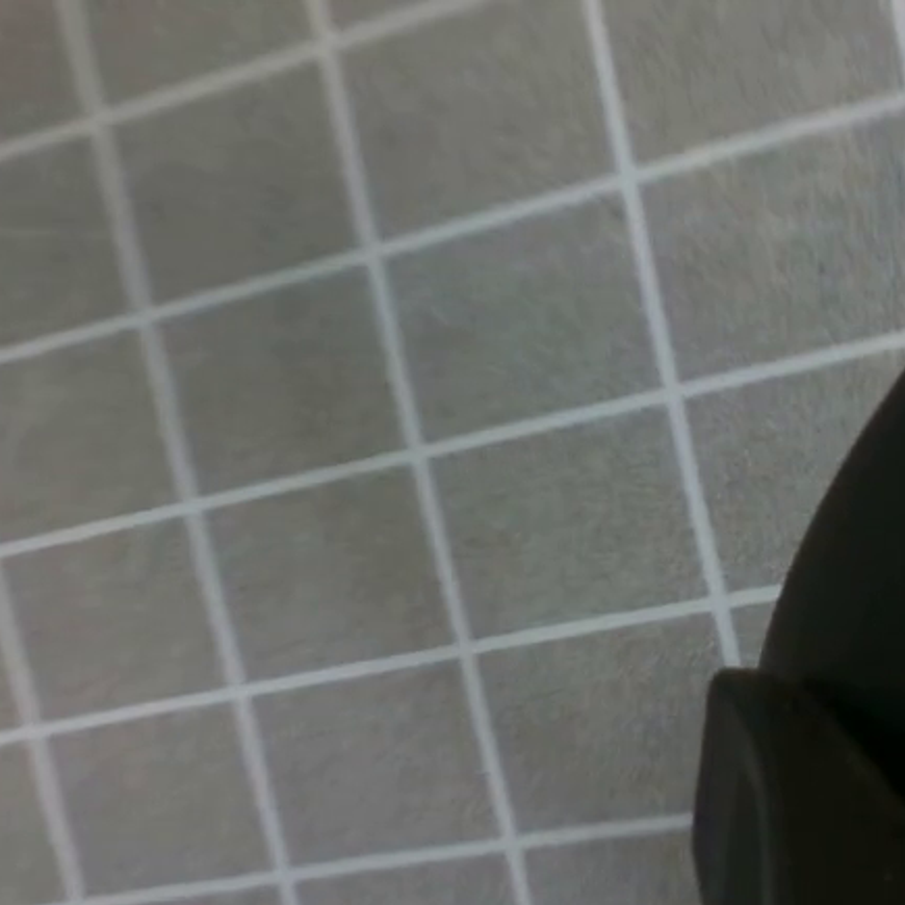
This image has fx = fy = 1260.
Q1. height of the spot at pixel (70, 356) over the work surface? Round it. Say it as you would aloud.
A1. Zero centimetres.

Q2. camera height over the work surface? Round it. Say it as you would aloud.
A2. Twenty-three centimetres.

